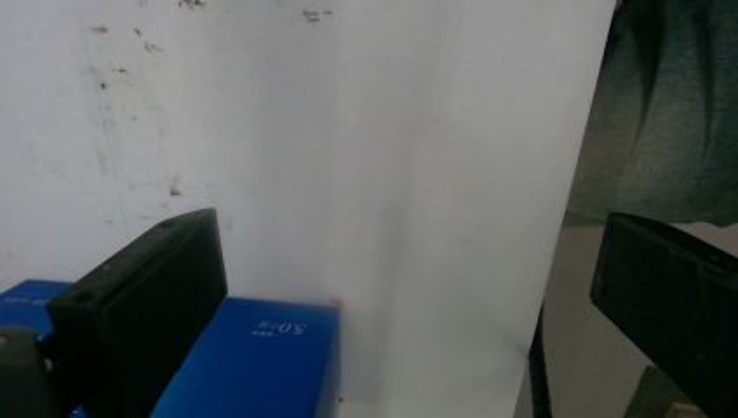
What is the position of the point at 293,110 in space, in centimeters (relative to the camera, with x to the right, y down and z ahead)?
(-4.4, -5.9, 22.5)

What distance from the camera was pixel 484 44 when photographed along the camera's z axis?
0.673 ft

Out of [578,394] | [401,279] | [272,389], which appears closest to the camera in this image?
[272,389]

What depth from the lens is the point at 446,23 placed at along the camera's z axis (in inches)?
7.99

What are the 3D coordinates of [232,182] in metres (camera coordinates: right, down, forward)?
(-0.088, -0.017, 0.244)

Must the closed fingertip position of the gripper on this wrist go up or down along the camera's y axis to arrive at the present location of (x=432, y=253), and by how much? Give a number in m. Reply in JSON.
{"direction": "down", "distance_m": 0.023}

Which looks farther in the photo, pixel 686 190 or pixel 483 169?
pixel 686 190

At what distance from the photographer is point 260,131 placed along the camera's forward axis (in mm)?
231

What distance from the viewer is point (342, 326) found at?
0.277m

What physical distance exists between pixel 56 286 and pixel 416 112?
288mm

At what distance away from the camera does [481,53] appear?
20.7 centimetres

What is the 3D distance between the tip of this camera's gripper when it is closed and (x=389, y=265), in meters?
0.148

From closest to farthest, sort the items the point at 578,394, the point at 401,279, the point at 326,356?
the point at 326,356, the point at 401,279, the point at 578,394

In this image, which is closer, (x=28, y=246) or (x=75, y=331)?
(x=75, y=331)

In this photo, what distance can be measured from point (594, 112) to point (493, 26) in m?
0.179

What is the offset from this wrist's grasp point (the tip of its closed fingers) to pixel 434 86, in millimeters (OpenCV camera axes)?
(27, -76, 102)

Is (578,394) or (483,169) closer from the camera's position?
(483,169)

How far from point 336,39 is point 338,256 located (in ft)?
0.447

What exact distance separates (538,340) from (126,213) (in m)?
0.305

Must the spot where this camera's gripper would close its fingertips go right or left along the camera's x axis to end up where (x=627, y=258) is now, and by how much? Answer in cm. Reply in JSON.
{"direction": "right", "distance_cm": 4.6}

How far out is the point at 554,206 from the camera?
0.234 m

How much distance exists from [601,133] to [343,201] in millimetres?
238

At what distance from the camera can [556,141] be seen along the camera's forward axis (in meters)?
0.220

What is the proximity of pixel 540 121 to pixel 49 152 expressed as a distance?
0.312 meters

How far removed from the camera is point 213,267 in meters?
0.088

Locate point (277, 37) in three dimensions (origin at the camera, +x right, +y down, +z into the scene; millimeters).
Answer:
(-51, -96, 211)

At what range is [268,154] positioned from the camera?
0.236 meters
